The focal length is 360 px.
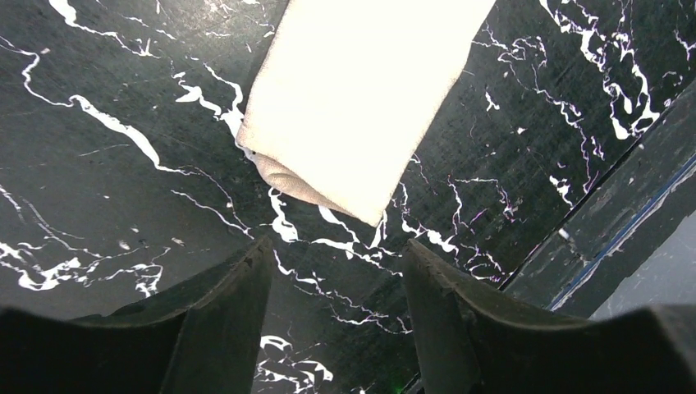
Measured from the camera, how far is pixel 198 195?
0.668ft

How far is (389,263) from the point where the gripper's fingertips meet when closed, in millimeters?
120

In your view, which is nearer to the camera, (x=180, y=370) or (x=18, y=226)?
(x=180, y=370)

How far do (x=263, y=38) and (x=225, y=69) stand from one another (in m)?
0.026

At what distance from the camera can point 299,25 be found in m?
0.172

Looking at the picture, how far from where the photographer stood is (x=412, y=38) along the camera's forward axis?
0.586 ft

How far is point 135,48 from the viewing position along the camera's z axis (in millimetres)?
170

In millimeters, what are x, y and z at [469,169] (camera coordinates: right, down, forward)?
(90, -22, 251)

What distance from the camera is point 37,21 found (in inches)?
6.17

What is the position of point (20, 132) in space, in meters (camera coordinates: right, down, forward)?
(-0.155, -0.033, 0.169)

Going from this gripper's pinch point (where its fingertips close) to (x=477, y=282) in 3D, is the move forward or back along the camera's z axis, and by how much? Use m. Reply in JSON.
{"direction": "back", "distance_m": 0.056}

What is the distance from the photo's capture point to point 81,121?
6.87 inches

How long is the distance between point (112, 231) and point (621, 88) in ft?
1.186

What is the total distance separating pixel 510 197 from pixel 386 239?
0.103 meters

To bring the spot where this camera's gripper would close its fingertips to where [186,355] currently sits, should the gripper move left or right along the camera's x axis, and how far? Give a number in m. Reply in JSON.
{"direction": "left", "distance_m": 0.028}

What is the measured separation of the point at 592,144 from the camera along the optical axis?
0.907ft

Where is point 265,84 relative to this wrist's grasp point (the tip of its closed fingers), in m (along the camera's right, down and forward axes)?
(-0.036, -0.076, 0.030)

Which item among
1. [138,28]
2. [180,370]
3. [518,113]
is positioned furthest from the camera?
[518,113]

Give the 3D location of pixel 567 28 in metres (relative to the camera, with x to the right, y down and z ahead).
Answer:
(0.151, -0.115, 0.234)

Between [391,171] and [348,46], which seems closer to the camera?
[348,46]

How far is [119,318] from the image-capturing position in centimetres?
6.4

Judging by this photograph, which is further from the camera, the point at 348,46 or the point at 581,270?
the point at 581,270

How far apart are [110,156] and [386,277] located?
191 millimetres

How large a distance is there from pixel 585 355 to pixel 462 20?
0.181 m

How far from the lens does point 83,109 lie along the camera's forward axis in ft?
0.568

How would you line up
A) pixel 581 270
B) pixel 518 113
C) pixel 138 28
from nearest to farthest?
pixel 138 28
pixel 518 113
pixel 581 270

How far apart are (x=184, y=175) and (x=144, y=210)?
3.0 centimetres
